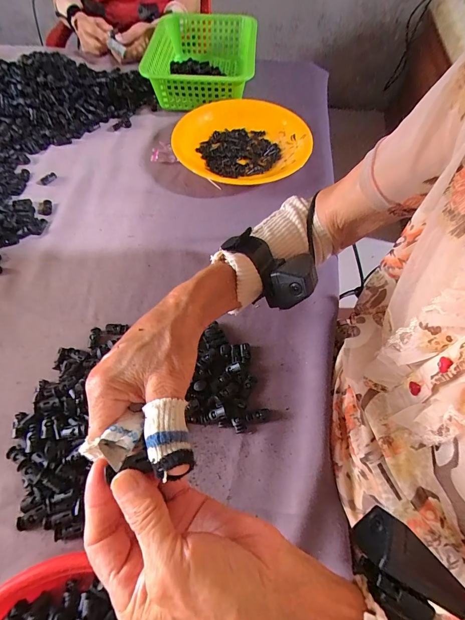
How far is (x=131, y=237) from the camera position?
496 mm

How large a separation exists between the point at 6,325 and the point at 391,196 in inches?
18.50

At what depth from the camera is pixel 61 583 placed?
10.92 inches

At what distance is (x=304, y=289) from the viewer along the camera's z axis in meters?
0.25

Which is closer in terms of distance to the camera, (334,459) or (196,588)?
(196,588)

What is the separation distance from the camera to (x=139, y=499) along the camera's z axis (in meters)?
0.17

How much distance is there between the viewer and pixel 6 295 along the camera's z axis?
17.21 inches

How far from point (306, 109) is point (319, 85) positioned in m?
0.14

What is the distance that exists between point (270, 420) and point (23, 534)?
0.26 m

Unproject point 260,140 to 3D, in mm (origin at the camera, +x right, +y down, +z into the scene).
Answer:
(55, -332, 616)

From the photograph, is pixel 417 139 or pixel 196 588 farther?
pixel 417 139

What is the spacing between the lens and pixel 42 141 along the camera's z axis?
60.2cm

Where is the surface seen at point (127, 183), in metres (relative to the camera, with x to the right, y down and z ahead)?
(-0.187, -0.224, 0.557)

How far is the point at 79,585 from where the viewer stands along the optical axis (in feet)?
0.92

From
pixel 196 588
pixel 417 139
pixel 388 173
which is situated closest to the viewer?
pixel 196 588

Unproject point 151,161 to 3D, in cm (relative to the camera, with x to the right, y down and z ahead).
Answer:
(-15.0, -27.5, 58.0)

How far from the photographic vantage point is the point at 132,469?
176 mm

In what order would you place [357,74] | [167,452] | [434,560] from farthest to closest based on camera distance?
[357,74], [434,560], [167,452]

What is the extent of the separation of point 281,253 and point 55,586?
1.185 feet

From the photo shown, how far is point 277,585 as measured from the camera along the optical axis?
0.16 m

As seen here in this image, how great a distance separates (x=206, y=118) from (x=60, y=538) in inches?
26.61

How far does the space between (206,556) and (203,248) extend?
1.306ft
